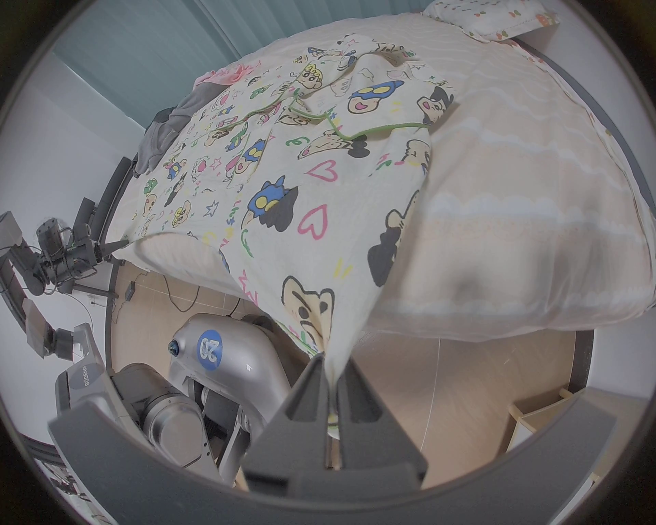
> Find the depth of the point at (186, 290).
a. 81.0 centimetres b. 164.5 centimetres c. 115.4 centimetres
a
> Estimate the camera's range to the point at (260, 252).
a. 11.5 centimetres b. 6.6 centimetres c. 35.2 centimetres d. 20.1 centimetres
a
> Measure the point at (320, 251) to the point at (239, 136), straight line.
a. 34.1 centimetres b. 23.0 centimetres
b
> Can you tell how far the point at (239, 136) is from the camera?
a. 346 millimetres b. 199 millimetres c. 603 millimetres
b
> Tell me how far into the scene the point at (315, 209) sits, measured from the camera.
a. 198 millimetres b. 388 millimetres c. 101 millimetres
c
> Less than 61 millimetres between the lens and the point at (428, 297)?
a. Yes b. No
b
